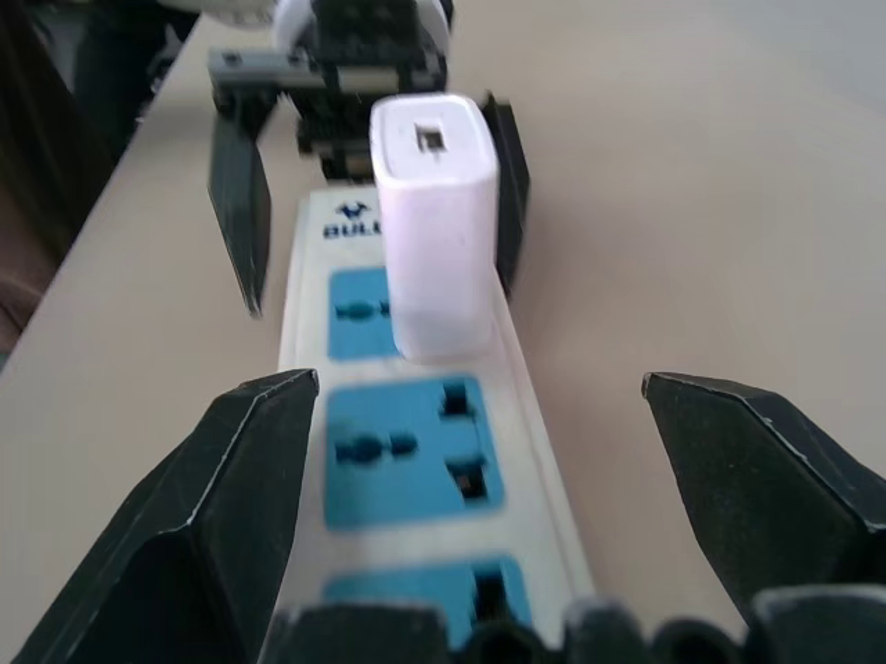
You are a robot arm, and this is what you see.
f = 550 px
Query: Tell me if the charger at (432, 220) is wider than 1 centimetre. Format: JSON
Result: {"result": true}
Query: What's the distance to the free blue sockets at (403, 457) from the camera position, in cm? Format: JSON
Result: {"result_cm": 11.4}
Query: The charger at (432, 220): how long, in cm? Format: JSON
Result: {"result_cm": 6.1}
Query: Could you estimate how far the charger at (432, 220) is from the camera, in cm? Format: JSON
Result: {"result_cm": 10.7}
